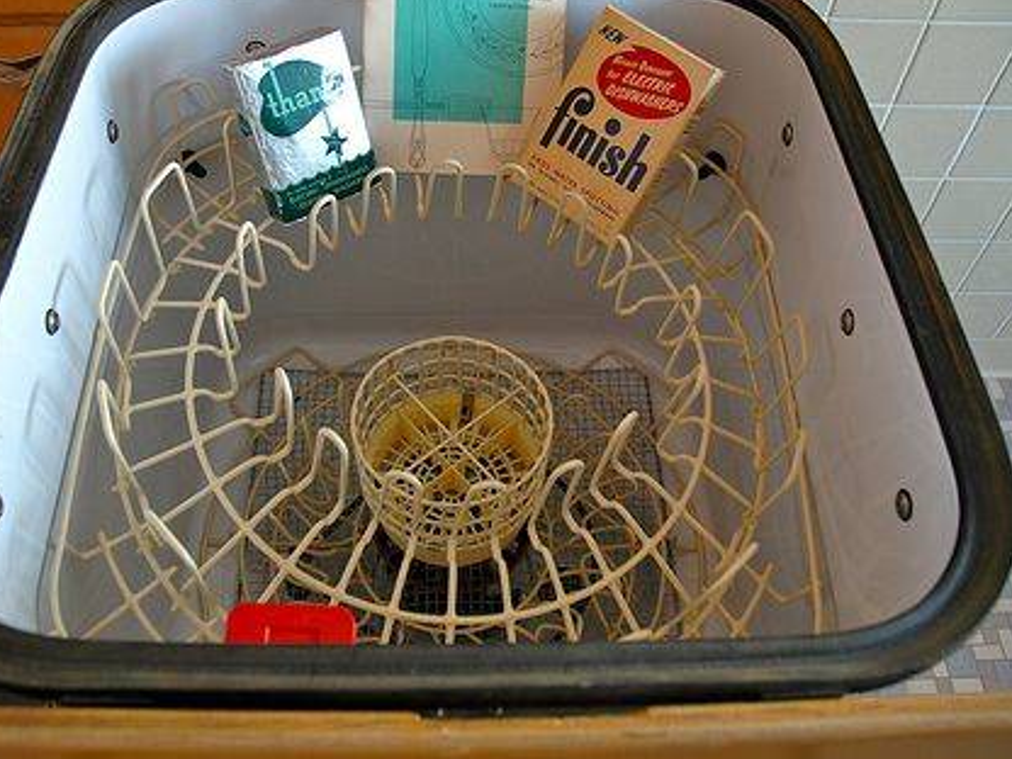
Q1. Depth comparison between the green detergent box seen at (x=305, y=122) and the red plastic object seen at (x=290, y=623): which is farther? Reply in plain English.
A1. It would be the green detergent box.

Q2. Pick the farther one: point (x=755, y=188) or point (x=966, y=475). Reply in plain English.
A2. Farther: point (x=755, y=188)

Q3. What depth does the camera see the wire dish rack seen at (x=487, y=541) at? Reply in plain English.
A3. About 86.4 cm.

Q4. Find the distance between point (x=237, y=23) and the camera. Reply in plain English.
A4. It's about 91.8 cm away.

Q5. From where this photo was taken, how far away is point (x=285, y=79)? Reply in plain English.
A5. I'd estimate 85.7 cm.

